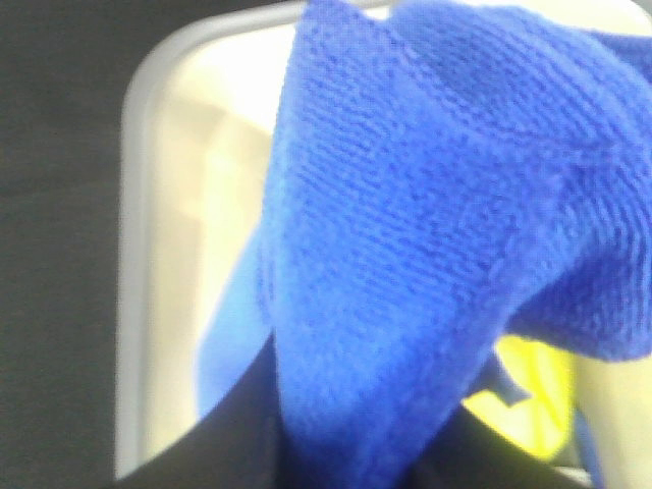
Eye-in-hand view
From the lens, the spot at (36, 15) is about 523 mm away.
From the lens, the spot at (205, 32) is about 266 mm away.
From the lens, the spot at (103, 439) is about 415 mm away.
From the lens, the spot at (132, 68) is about 500 mm away.
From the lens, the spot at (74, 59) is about 508 mm away.
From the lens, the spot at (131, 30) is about 508 mm away.
